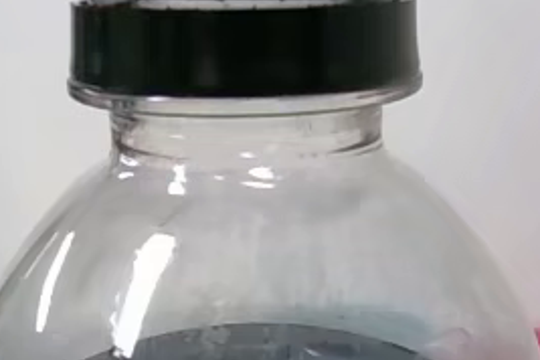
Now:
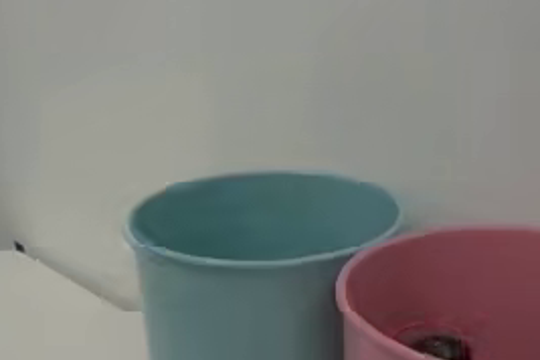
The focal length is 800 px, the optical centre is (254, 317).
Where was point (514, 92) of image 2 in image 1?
[520, 197]
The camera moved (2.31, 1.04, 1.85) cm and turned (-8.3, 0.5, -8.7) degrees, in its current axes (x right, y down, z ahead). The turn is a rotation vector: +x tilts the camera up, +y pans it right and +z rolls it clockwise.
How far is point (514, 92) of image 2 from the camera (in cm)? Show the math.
In image 1: (520, 197)
Lens distortion: small
Corrected for the turn = (520, 197) rotated by (8.3, -0.5, 8.7) degrees = (544, 119)
Shift in x = 544 − 514 = 30 px
Pixels from centre = 544 − 254 = 290 px
Depth = (focal length × move right − pixels from centre × move ahead) / shift = (800 × 2.31 − 290 × 1.85) / 30 = (1848 − 536.5) / 30 = 1311.5 / 30 = 43.7 cm
